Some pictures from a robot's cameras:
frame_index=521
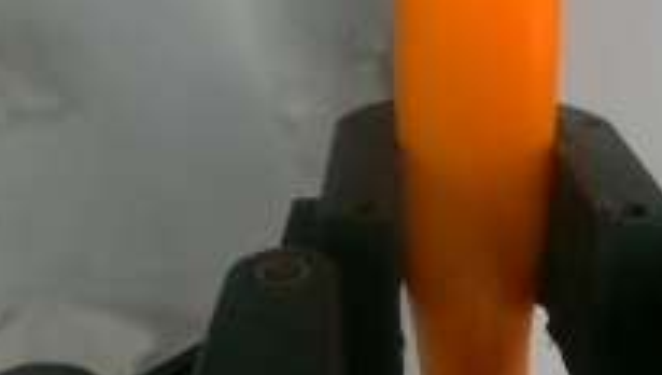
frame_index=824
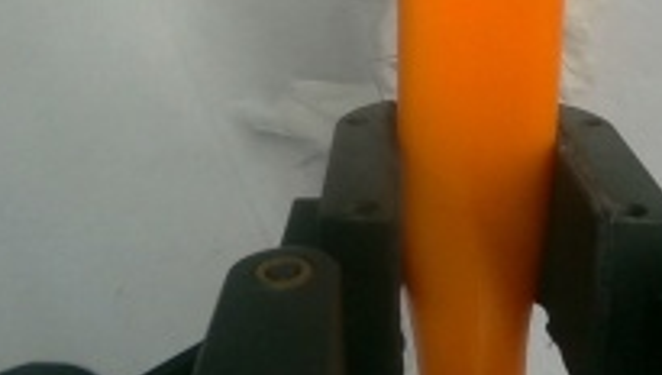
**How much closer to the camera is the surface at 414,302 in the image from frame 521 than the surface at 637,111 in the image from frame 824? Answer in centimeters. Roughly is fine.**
11 centimetres

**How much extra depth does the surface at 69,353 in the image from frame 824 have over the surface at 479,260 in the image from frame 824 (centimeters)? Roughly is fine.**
12 centimetres

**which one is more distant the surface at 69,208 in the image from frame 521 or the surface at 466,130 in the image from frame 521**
the surface at 69,208 in the image from frame 521

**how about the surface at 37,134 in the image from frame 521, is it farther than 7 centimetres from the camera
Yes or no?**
yes

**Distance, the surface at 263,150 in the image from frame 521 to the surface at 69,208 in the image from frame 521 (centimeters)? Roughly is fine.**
4 centimetres

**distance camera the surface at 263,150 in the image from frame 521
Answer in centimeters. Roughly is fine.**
15 centimetres

